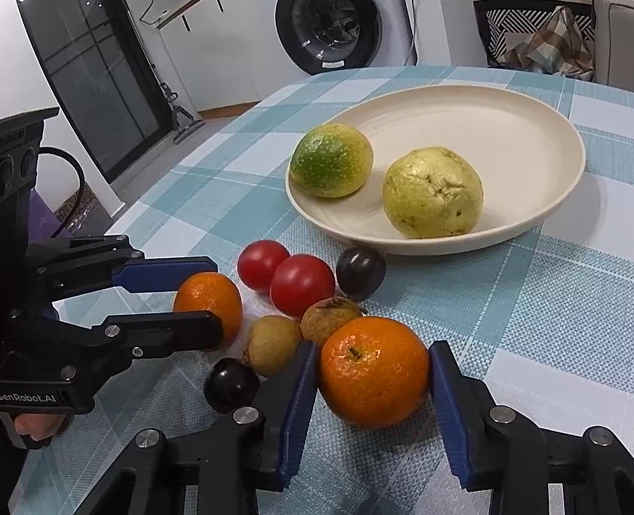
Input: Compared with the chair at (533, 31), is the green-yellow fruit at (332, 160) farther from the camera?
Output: no
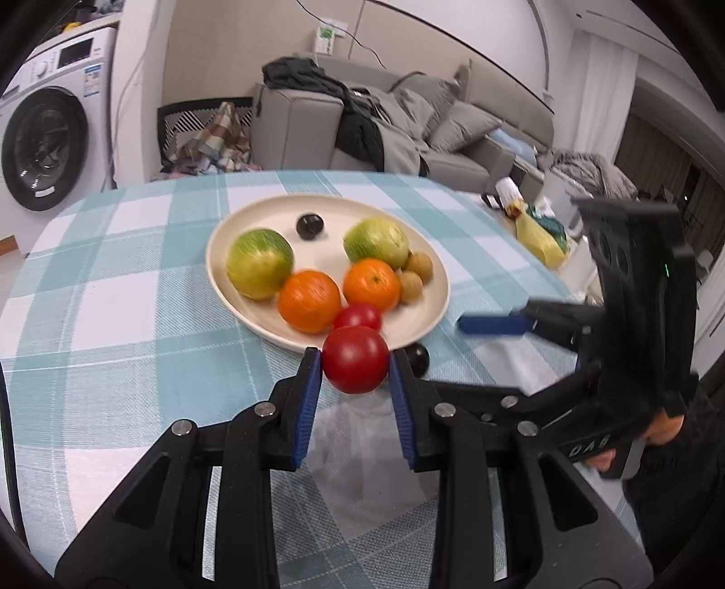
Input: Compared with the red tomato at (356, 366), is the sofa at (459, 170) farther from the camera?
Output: yes
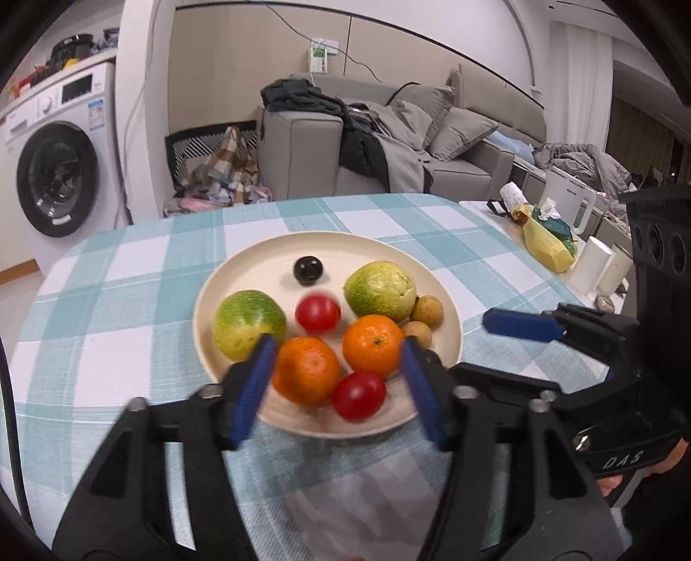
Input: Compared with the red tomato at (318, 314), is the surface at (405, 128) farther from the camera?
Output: yes
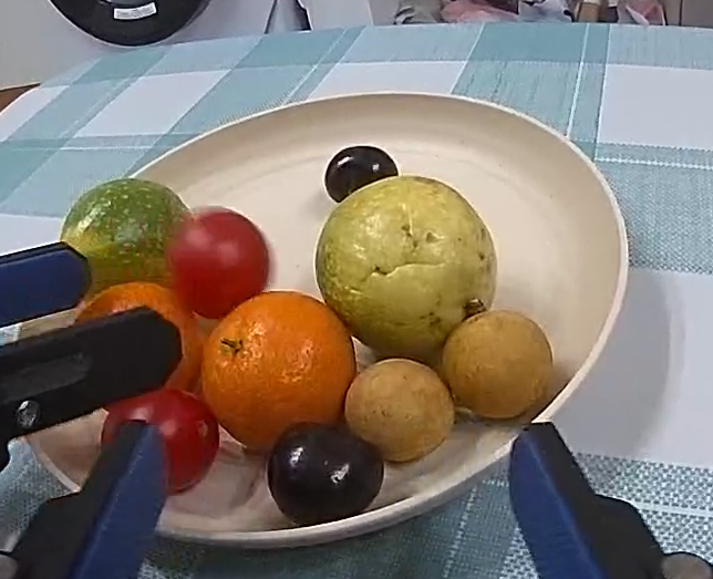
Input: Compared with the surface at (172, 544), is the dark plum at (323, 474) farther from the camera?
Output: no
